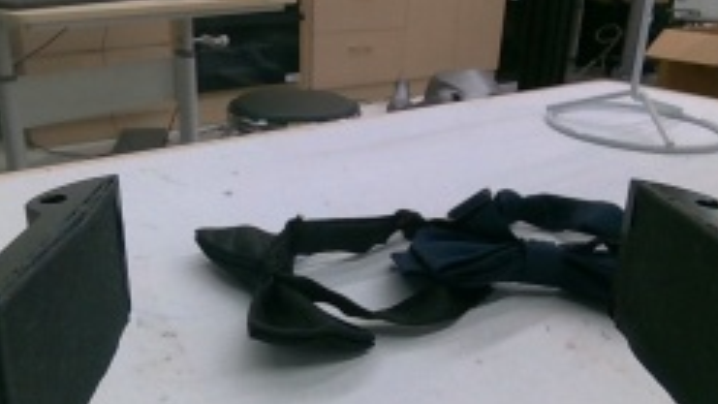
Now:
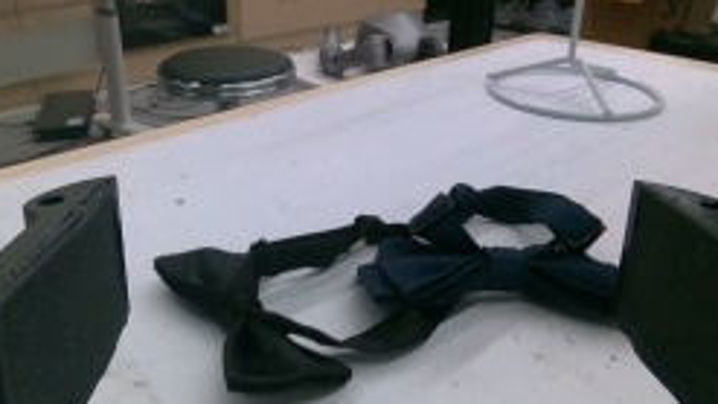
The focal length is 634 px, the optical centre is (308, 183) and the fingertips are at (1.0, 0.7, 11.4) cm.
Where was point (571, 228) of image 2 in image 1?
[614, 229]
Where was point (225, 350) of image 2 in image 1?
[251, 309]
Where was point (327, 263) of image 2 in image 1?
[363, 249]
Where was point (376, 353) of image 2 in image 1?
[402, 325]
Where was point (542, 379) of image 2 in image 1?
[571, 366]
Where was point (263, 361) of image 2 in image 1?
[286, 316]
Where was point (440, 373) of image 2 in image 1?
[465, 351]
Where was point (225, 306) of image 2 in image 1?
[256, 271]
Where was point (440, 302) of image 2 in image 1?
[470, 285]
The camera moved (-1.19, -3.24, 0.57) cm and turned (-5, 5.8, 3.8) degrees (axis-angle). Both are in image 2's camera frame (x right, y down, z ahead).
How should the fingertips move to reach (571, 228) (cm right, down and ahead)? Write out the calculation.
Same point in image 1: (614, 229)
Lens distortion: small
Corrected for the turn = (614, 229) rotated by (5, -5.8, -3.8) degrees = (538, 155)
Shift in y = 155 - 228 = -73 px
Pixels from centre = 155 - 183 = -28 px
Depth = (focal length * move down - pixels from centre * move ahead) / shift = (634 * (-3.24) - (-28) * 0.57) / (-73) = (-2054.16 - (-15.96)) / (-73) = -2038.2 / (-73) = 27.9 cm
Right of the camera = (x - centre x) * depth / focal length = (571 - 308) * 27.9 / 634 = 11.6 cm
Down from the camera = (y - centre y) * depth / focal length = (228 - 183) * 27.9 / 634 = 2.0 cm
Offset = (right, down, depth) - fingertips = (11.6, 2.0, 27.9) - (1.0, 0.7, 11.4) = (10.6, 1.3, 16.5) cm
If I closed now, would that point be between the fingertips? no
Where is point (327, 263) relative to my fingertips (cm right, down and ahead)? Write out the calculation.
Same point in image 1: (363, 249)
Lens distortion: small
Corrected for the turn = (363, 249) rotated by (5, -5.8, -3.8) degrees = (301, 192)
Shift in y = 192 - 263 = -71 px
Pixels from centre = 192 - 183 = 9 px
Depth = (focal length * move down - pixels from centre * move ahead) / shift = (634 * (-3.24) - 9 * 0.57) / (-71) = (-2054.16 - 5.13) / (-71) = -2059.29 / (-71) = 29.0 cm
Right of the camera = (x - centre x) * depth / focal length = (327 - 308) * 29.0 / 634 = 0.9 cm
Down from the camera = (y - centre y) * depth / focal length = (263 - 183) * 29.0 / 634 = 3.7 cm
Offset = (right, down, depth) - fingertips = (0.9, 3.7, 29.0) - (1.0, 0.7, 11.4) = (-0.1, 3.0, 17.6) cm
If I closed now, would that point be between the fingertips? no
